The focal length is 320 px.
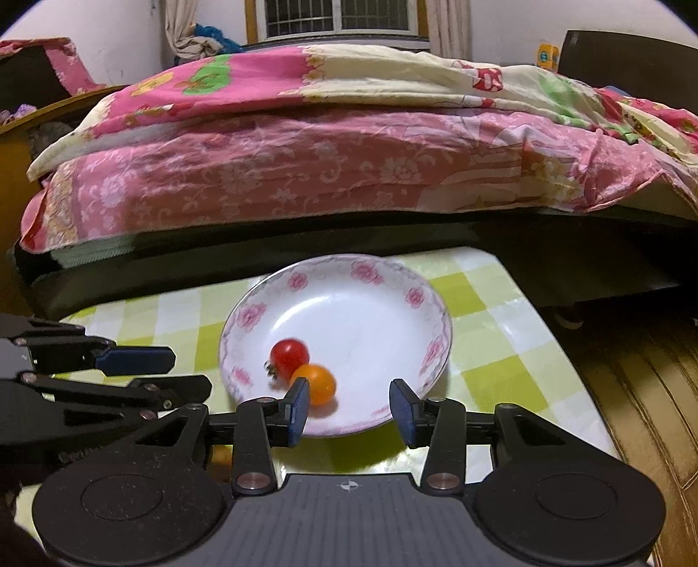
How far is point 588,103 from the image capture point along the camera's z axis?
1.199 ft

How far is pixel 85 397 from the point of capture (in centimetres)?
9.8

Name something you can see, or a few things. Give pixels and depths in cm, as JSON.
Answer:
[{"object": "small table", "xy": [501, 345], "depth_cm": 25.5}, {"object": "red cherry tomato", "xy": [289, 357], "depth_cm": 23.2}]

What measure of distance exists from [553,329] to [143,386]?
30.16 inches

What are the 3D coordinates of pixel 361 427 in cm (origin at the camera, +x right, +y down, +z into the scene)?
(0.6, 7.1, 18.4)

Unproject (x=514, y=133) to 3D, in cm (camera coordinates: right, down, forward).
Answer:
(18.3, -19.5, 29.1)

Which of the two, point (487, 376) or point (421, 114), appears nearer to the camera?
point (487, 376)

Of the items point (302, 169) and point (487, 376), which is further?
point (302, 169)

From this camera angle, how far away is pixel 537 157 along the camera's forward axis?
11.74 inches

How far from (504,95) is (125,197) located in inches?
18.78

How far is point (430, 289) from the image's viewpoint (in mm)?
265

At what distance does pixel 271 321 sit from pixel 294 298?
33 millimetres

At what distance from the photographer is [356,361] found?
0.25 meters

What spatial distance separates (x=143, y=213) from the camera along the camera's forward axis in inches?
11.58

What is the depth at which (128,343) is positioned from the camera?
0.29m

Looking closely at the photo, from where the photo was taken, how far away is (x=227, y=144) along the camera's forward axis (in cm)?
28.8

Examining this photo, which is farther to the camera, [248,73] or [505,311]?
[248,73]

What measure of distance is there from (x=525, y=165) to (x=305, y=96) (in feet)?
0.83
